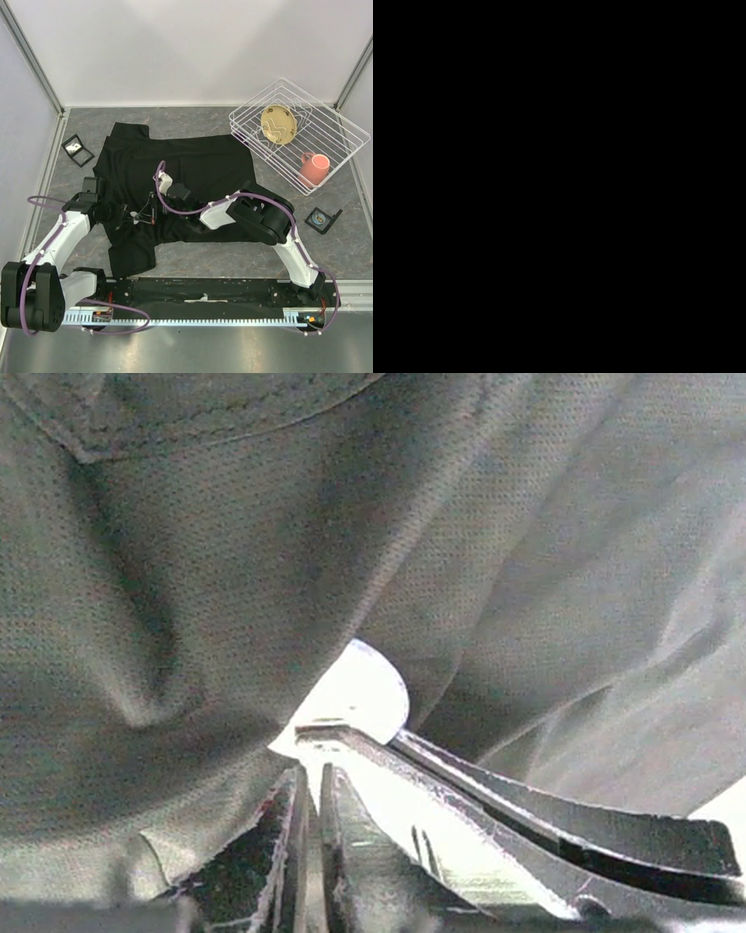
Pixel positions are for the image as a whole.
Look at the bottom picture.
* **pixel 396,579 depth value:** 17.3 cm.
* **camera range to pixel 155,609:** 13.2 cm.
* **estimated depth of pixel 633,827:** 19.2 cm.
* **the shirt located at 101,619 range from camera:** 12.5 cm.
